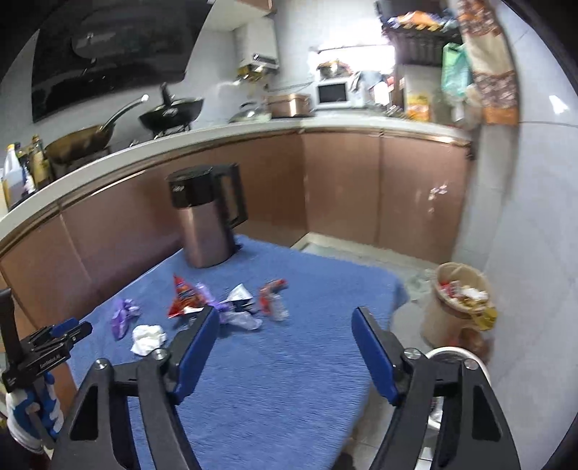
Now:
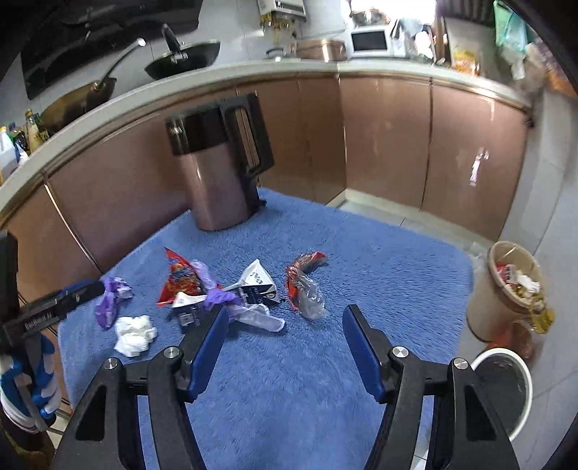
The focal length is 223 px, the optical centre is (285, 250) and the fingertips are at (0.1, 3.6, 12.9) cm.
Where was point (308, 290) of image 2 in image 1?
[276, 302]
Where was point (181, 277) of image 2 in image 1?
[186, 297]
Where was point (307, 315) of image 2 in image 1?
[276, 318]
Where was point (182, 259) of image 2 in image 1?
[186, 283]
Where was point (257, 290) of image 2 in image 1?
[240, 303]
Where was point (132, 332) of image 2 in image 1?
[147, 336]
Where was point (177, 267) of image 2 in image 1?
[182, 290]
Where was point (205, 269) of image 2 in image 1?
[206, 289]
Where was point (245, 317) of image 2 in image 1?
[233, 320]
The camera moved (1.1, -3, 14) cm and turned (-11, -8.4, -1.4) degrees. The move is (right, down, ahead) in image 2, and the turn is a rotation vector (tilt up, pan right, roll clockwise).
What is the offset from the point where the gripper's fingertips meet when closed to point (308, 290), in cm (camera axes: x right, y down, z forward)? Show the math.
Match in image 1: (276, 302)
Lens distortion: small
Corrected for the turn = (276, 302) rotated by (11, 8.4, 1.4) degrees = (308, 259)
Shift in y = 259 - 290 = -31 px
Pixels from centre = 259 - 250 = 9 px
Depth = (focal length · move down - pixels from centre · move ahead) / shift = (223 · (-3) - 9 · 14) / (-31) = (-669 - 126) / (-31) = -795 / (-31) = 25.6 cm
Right of the camera = (x - centre x) · depth / focal length = (308 - 285) · 25.6 / 223 = 2.6 cm
Down from the camera = (y - centre y) · depth / focal length = (290 - 250) · 25.6 / 223 = 4.6 cm
Offset = (right, down, depth) - fingertips = (2.6, 4.6, 25.6) - (0.1, 3.6, 12.9) = (2.5, 1.0, 12.7) cm
Would the fingertips close on that exact spot? no
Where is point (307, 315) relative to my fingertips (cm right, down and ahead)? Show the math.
Match in image 1: (276, 318)
Lens distortion: small
Corrected for the turn = (276, 318) rotated by (11, 8.4, 1.4) degrees = (308, 274)
Shift in y = 274 - 315 = -41 px
Pixels from centre = 274 - 250 = 24 px
Depth = (focal length · move down - pixels from centre · move ahead) / shift = (223 · (-3) - 24 · 14) / (-41) = (-669 - 336) / (-41) = -1005 / (-41) = 24.5 cm
Right of the camera ≈ 2.6 cm
Down from the camera ≈ 7.4 cm
Offset = (right, down, depth) - fingertips = (2.6, 7.4, 24.5) - (0.1, 3.6, 12.9) = (2.5, 3.8, 11.6) cm
Would the fingertips close on that exact spot? no
